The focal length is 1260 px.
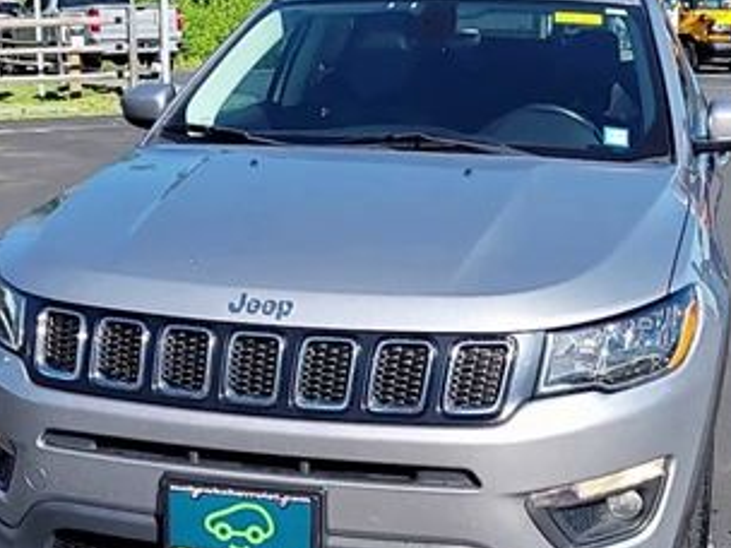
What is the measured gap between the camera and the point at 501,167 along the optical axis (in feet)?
11.7

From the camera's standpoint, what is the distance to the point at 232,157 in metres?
3.70

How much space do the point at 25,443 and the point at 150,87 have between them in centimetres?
198

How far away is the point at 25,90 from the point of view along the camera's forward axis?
68.9ft

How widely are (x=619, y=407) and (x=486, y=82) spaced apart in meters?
1.71

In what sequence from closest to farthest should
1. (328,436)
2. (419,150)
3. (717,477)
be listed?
(328,436) → (419,150) → (717,477)

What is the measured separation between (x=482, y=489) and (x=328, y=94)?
1927mm

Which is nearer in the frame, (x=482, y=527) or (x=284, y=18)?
(x=482, y=527)

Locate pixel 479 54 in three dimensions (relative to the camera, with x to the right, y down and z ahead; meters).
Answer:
(0.38, -0.74, 4.25)

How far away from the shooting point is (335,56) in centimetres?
436

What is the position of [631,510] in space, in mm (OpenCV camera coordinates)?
(584, 520, 2746)

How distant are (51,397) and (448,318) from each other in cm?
92

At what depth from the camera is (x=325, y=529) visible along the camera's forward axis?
2.65m

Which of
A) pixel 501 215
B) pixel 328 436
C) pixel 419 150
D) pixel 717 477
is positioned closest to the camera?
pixel 328 436

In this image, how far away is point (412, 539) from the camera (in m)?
2.63

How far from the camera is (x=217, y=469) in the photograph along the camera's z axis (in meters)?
2.70

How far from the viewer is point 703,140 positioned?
13.2 ft

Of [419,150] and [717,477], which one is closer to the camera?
[419,150]

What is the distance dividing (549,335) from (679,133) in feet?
4.56

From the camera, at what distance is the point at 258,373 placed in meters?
2.71

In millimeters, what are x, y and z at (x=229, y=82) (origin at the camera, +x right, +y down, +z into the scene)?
(-466, -655, 4356)

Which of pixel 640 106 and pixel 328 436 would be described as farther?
pixel 640 106

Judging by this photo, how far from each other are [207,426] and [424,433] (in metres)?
0.47
